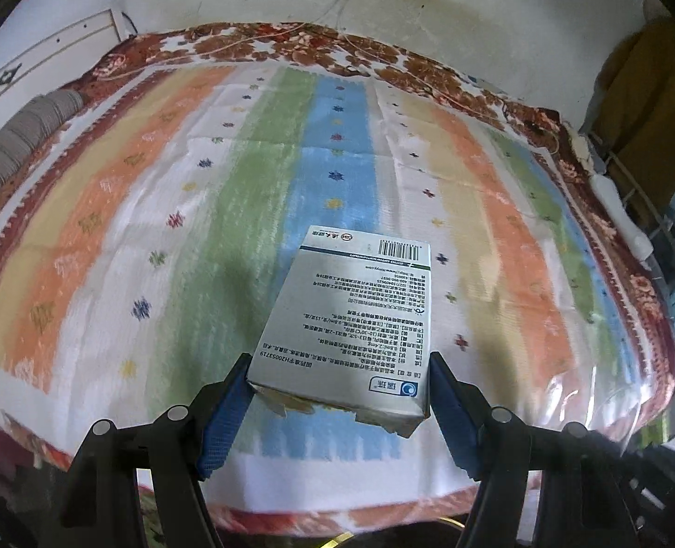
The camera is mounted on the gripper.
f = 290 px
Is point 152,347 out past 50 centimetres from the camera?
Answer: No
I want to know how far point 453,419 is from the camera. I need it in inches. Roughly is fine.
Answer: Roughly 3 inches
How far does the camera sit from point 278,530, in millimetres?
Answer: Roughly 166 millimetres
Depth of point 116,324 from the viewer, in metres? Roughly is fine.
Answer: Roughly 0.21 metres
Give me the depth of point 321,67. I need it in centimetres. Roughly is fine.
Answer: Roughly 66 centimetres
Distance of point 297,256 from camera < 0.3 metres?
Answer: Yes
